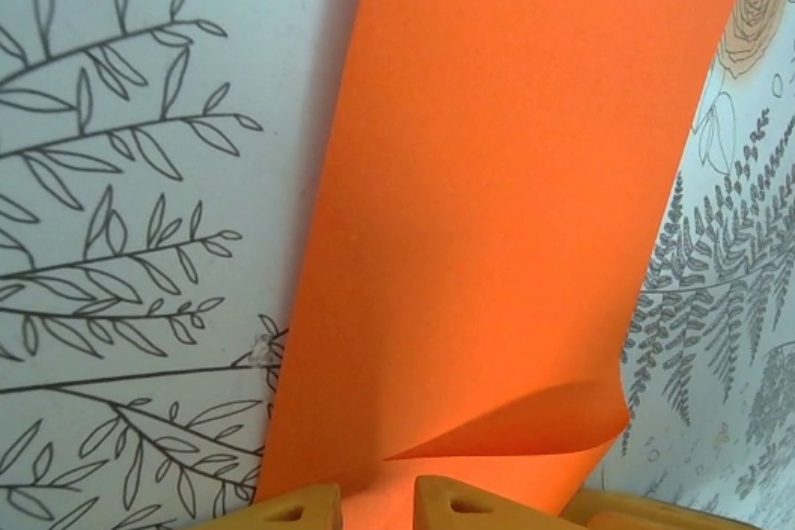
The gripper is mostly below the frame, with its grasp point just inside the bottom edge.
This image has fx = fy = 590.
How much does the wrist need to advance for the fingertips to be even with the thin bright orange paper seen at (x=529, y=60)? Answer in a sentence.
The forward offset of the thin bright orange paper seen at (x=529, y=60) from the gripper's fingertips along the gripper's pointing direction is 0.03 meters.
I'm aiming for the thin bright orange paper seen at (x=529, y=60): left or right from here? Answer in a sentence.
To center on the thin bright orange paper seen at (x=529, y=60), the arm must translate right.
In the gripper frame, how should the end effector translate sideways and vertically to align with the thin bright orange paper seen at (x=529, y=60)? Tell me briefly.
It's 0.02 meters to the right and 0.06 meters up.
